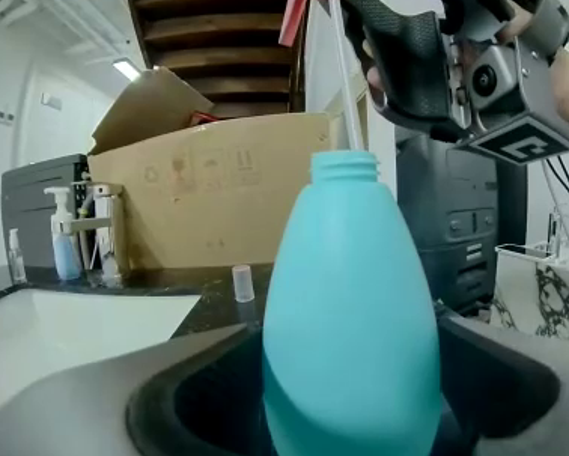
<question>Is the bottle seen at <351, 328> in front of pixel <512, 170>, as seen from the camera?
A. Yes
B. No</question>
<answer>A</answer>
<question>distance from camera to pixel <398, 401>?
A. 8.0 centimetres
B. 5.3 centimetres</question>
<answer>B</answer>
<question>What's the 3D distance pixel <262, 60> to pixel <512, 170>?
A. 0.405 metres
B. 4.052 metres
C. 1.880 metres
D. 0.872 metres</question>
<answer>C</answer>
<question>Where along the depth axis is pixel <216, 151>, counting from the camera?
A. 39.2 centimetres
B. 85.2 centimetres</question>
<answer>A</answer>
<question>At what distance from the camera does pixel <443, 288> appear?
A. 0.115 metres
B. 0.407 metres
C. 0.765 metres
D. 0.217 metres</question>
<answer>C</answer>
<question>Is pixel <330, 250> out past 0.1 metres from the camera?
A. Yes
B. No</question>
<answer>B</answer>
